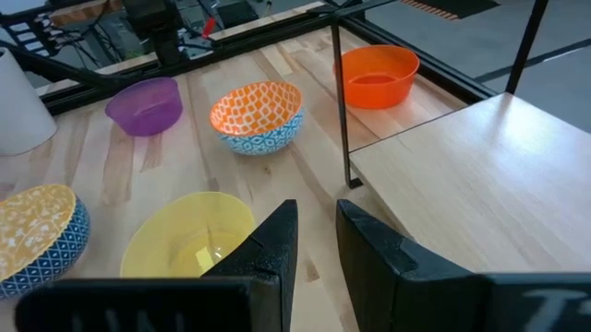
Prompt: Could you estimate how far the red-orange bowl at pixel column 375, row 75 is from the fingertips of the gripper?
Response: 16.5 in.

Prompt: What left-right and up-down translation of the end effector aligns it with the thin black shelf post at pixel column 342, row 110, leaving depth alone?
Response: Right: 1.3 in / up: 0.5 in.

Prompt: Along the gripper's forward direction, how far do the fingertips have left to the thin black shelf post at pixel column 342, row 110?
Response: 6.5 in.

